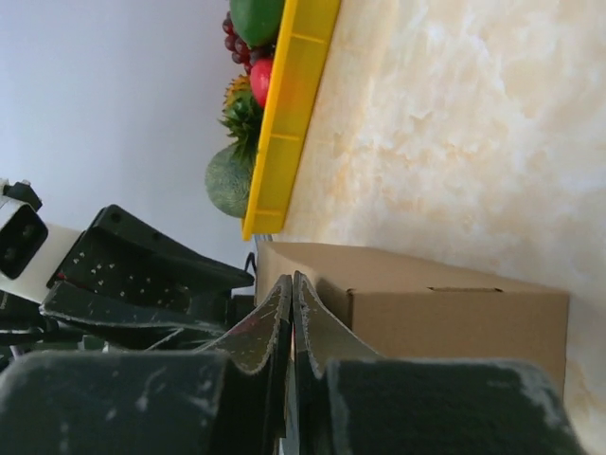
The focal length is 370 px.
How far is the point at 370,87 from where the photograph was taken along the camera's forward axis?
32.5 cm

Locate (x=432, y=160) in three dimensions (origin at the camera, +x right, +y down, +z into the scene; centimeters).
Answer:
(8.1, -4.4, 23.3)

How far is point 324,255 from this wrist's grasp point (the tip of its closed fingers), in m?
0.072

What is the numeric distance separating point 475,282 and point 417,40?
0.626 feet

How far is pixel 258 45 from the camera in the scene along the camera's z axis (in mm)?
441

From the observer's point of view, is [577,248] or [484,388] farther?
[577,248]

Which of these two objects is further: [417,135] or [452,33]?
[417,135]

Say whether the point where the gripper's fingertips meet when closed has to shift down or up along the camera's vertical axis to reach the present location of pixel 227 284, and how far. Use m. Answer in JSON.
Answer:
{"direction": "down", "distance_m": 0.021}

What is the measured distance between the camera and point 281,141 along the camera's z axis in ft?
1.625

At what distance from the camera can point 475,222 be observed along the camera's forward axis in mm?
193

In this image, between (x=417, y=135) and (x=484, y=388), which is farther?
(x=417, y=135)

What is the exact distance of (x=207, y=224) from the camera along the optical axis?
0.837 meters

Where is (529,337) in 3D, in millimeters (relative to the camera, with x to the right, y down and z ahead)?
(84, 39, 135)

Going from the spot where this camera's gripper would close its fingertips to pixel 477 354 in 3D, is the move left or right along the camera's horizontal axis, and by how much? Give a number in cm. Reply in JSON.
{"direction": "right", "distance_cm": 6.5}

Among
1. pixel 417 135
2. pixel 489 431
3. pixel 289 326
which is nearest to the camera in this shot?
pixel 489 431

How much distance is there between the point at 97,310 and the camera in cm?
24.2

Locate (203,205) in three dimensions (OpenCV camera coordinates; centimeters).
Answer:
(-21.8, -5.5, 81.0)

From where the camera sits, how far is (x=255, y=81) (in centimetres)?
47.3

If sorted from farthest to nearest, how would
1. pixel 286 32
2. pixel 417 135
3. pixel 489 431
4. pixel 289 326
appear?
pixel 286 32, pixel 417 135, pixel 289 326, pixel 489 431

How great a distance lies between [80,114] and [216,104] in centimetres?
24.5

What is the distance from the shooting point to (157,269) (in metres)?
0.293

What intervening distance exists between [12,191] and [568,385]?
310 millimetres

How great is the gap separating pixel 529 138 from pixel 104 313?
0.263m

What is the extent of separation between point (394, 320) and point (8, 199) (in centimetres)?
24.3

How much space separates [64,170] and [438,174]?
2.400ft

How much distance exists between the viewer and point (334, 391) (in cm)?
3.3

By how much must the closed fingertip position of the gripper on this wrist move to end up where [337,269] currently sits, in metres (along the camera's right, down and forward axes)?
(0.019, -0.003, 0.014)
